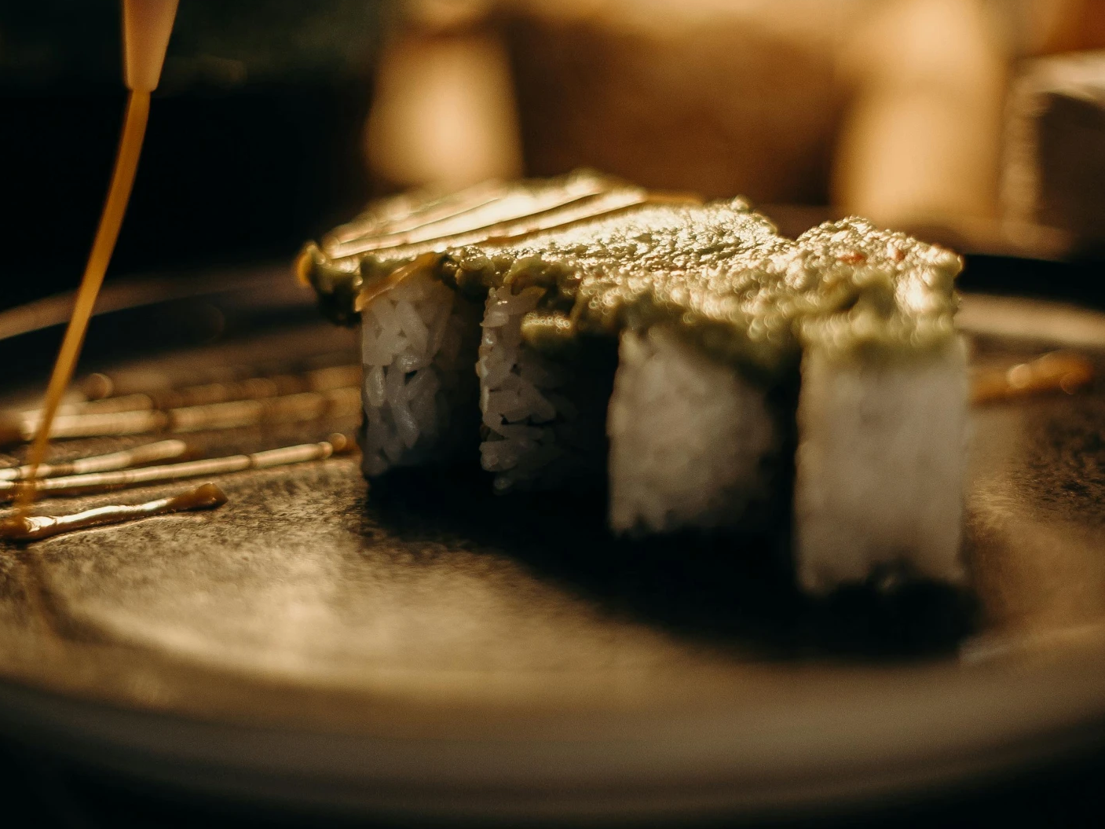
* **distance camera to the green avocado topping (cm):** 37.4
